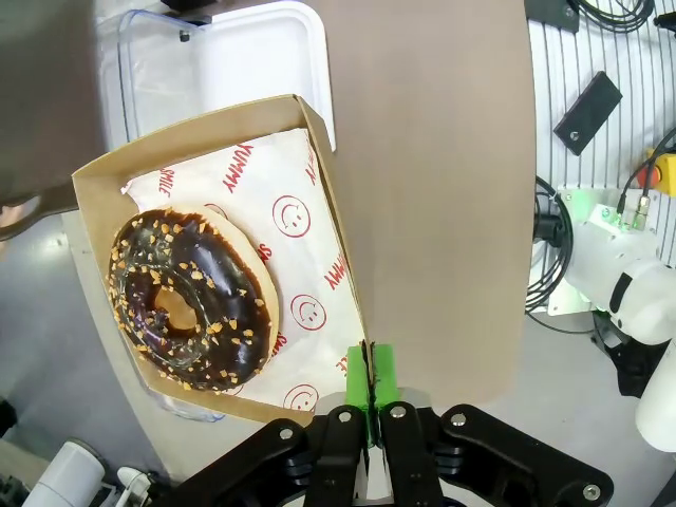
- i need the depth for the surface at (579, 33)
Give it in millimetres. Format: JSON
- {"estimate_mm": 460}
- i need the depth for the surface at (245, 221)
Give it in millimetres. Format: JSON
- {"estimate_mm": 150}
- i need the depth for the surface at (528, 41)
Give it in millimetres. Format: JSON
- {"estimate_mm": 367}
- i need the depth for the surface at (135, 76)
Give it in millimetres. Format: JSON
- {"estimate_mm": 409}
